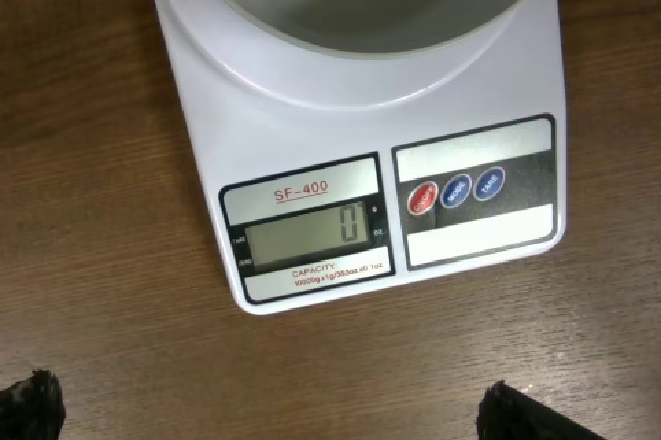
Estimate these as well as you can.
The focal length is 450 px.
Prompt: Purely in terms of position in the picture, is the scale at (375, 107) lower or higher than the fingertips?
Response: higher

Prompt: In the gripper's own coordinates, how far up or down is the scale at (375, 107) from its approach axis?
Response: up 4.5cm

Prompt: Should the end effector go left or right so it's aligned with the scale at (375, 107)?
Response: right

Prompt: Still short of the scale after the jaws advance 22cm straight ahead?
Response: no

